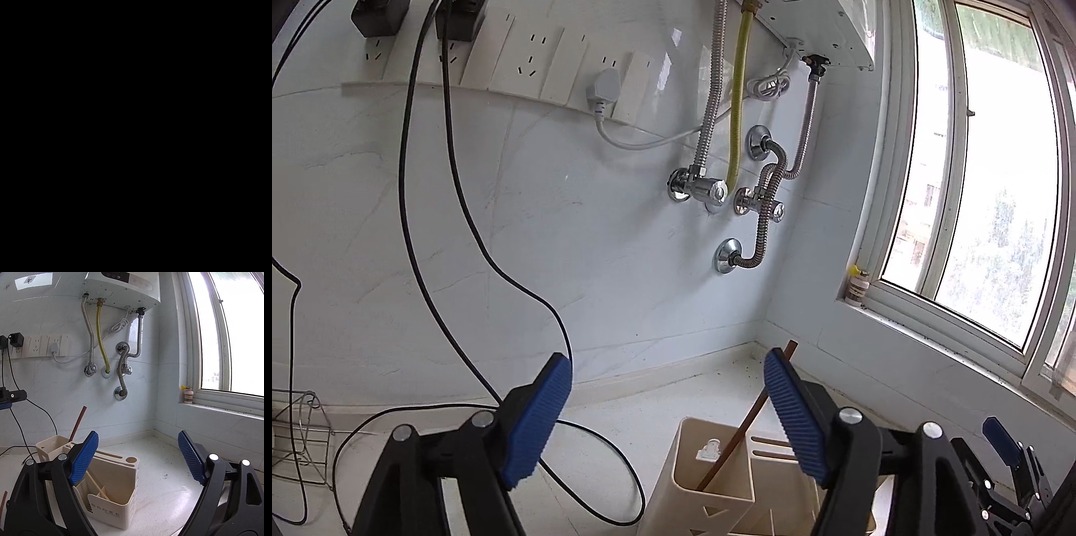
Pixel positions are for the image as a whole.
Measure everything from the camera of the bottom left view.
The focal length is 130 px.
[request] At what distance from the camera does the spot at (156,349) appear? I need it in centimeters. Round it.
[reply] 63
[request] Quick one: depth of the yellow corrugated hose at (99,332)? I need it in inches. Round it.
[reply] 17
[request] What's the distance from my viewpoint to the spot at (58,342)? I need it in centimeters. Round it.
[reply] 38
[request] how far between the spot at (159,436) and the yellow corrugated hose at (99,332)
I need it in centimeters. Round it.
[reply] 59
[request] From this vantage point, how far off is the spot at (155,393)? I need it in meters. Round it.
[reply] 0.67
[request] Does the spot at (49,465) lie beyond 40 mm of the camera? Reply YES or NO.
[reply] YES
